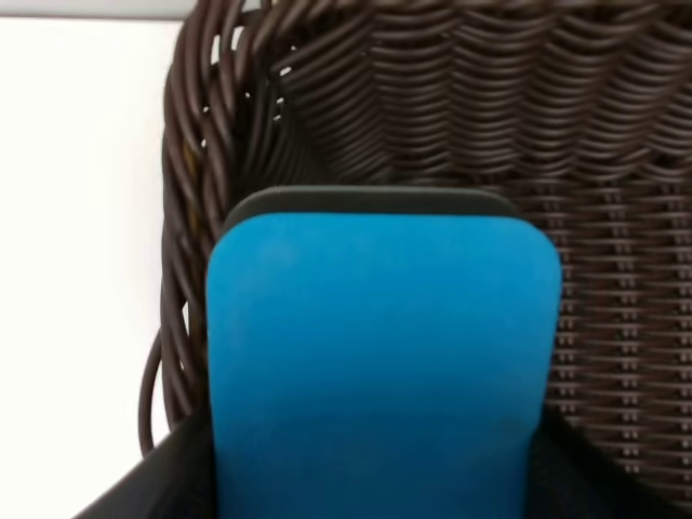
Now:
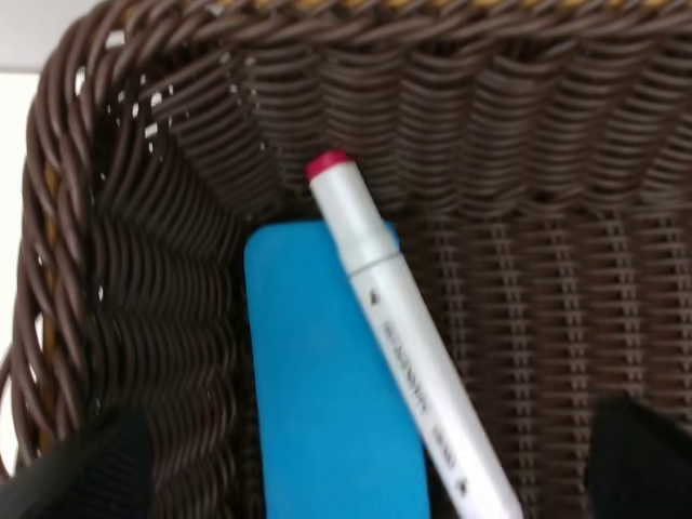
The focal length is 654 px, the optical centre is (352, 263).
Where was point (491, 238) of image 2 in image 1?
[604, 203]
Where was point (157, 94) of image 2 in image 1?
[287, 66]
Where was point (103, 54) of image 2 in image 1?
[240, 22]
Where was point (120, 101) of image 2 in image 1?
[256, 75]
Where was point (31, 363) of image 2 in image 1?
[181, 354]
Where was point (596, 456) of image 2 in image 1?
on the gripper
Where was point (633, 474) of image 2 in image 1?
on the gripper
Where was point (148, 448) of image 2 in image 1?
on the gripper
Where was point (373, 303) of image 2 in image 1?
moved
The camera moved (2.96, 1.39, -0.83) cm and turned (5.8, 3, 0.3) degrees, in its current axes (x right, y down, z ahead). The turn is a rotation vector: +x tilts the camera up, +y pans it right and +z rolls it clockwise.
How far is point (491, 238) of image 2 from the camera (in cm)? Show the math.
Match in image 1: (604, 203)
Lens distortion: small
Corrected for the turn = (604, 203) rotated by (-5.8, -3, -0.3) degrees = (564, 269)
Disparity in x = 564 − 491 = 73 px
Pixels from centre = 564 − 352 = 212 px
Depth = (focal length × move right − pixels from centre × move ahead) / disparity = (654 × 2.96 − 212 × (-0.83)) / 73 = (1935.84 − (-175.96)) / 73 = 2111.8 / 73 = 28.9 cm
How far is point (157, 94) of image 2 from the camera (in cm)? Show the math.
Match in image 1: (287, 66)
Lens distortion: small
Corrected for the turn = (287, 66) rotated by (-5.8, -3, -0.3) degrees = (253, 136)
Disparity in x = 253 − 157 = 96 px
Pixels from centre = 253 − 352 = -99 px
Depth = (focal length × move right − pixels from centre × move ahead) / disparity = (654 × 2.96 − (-99) × (-0.83)) / 96 = (1935.84 − 82.17) / 96 = 1853.67 / 96 = 19.3 cm
